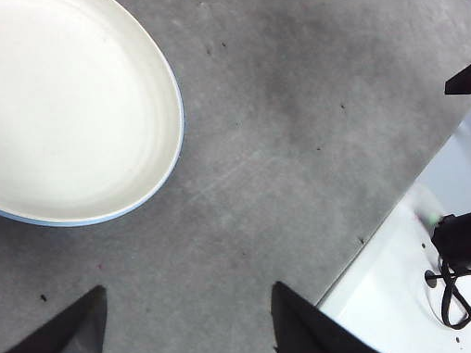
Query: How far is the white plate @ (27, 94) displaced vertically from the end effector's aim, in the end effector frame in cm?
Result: up 3.2
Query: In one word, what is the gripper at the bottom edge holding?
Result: Nothing
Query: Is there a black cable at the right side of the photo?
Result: Yes, there is.
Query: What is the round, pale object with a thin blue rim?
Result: It is a plate.
